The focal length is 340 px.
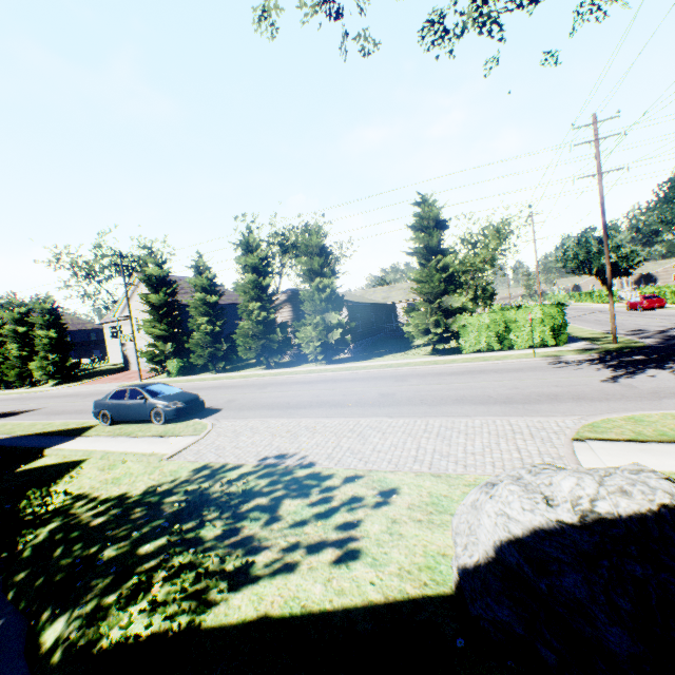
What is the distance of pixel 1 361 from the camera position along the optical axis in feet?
139

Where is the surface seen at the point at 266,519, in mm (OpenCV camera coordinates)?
(-1259, 3218, 5969)

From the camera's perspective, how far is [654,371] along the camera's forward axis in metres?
12.0

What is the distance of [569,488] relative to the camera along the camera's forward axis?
3.79 metres

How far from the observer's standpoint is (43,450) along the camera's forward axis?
12078 millimetres

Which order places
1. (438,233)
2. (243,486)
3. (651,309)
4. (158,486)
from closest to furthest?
(243,486) < (158,486) < (438,233) < (651,309)

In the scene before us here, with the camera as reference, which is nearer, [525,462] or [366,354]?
[525,462]

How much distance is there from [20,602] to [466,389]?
500 inches

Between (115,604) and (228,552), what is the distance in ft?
4.76

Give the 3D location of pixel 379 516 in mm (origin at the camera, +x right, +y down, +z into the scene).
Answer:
(693, 2975, 5617)

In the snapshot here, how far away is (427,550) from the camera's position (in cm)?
468

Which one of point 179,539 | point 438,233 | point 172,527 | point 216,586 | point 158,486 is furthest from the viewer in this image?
point 438,233

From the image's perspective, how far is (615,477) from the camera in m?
3.93

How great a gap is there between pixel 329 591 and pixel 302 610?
1.29 ft

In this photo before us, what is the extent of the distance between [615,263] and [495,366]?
59810 mm

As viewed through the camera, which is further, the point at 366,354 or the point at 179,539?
the point at 366,354

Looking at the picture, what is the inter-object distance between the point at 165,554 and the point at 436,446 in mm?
5757

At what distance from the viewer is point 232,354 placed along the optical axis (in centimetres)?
2980

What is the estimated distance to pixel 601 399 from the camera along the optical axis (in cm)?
984

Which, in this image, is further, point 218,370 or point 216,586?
point 218,370

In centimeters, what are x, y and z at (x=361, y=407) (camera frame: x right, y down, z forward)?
(87, 257, 1239)

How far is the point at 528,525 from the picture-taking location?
3.49 m

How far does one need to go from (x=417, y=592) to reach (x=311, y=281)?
23333mm
